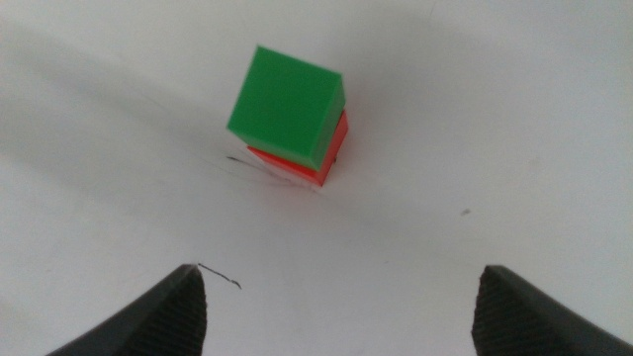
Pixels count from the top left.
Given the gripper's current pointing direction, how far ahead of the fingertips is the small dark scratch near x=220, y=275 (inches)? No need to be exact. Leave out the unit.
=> 8
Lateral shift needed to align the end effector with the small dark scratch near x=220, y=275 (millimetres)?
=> left 83
